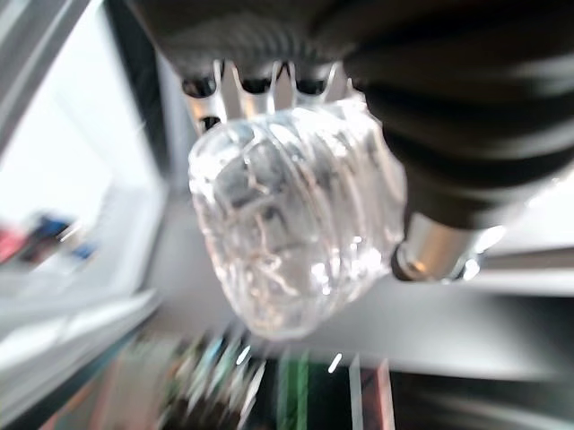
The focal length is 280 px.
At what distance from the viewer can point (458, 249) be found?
8.0cm

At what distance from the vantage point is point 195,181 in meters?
0.10

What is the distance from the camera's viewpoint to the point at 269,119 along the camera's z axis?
11.4cm

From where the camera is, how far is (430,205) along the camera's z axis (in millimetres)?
71

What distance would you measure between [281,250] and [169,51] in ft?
0.23

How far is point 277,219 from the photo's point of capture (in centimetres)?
9.8

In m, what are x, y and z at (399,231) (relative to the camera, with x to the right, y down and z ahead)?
(0.045, 0.000, 0.118)

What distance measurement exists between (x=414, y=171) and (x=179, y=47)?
72 millimetres

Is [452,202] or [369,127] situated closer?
[452,202]

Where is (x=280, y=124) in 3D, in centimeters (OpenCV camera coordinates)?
(-0.5, -4.2, 11.2)

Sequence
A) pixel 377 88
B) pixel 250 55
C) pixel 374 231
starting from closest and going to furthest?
pixel 377 88
pixel 250 55
pixel 374 231

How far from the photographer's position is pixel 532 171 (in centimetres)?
5.2

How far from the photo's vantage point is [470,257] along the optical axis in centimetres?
8.6

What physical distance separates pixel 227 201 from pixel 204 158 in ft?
0.07

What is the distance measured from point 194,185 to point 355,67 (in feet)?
0.22

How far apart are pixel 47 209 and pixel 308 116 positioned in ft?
2.10

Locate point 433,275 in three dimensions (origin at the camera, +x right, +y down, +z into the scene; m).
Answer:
(0.050, 0.016, 0.099)

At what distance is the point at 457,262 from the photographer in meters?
0.09

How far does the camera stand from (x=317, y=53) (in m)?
0.07

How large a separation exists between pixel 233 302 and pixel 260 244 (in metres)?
0.03

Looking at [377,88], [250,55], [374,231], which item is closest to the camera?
[377,88]

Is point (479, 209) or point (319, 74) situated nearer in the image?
point (479, 209)

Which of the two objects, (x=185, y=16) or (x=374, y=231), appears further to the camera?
(x=374, y=231)
